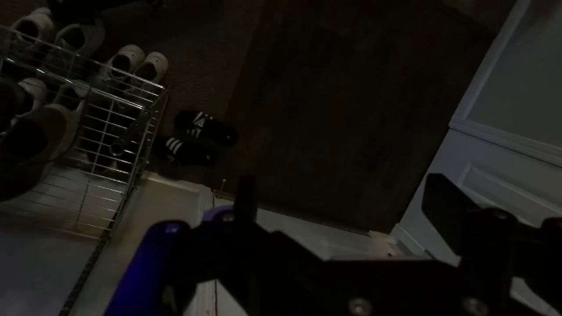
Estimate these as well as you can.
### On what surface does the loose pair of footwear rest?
A dark floor.

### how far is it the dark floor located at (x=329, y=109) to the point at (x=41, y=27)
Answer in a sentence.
Taking depth into account, the dark floor located at (x=329, y=109) and the point at (x=41, y=27) are 3.9 ft apart.

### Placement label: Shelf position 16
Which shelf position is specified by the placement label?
The placement label specifies shelf position 16.

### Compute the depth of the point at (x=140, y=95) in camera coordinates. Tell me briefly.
The depth of the point at (x=140, y=95) is 4.1 ft.

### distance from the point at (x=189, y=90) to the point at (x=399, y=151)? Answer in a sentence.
A string stretched from the point at (x=189, y=90) to the point at (x=399, y=151) would measure 3.7 ft.

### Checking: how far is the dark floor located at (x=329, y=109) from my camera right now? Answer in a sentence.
The dark floor located at (x=329, y=109) lies at roughly 5.2 ft from the camera.

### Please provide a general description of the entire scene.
The photograph shows a dimly lit indoor area in which several shoes are kept on a metal wire rack at the left. A pair of black slides with white markings lies beside the rack, and a white panelled surface stands at the right. Dark parts of a gripper extend across the lower edge of the view.

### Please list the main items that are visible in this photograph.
Shoes, a wire rack, slides, a white panelled surface, and a gripper.

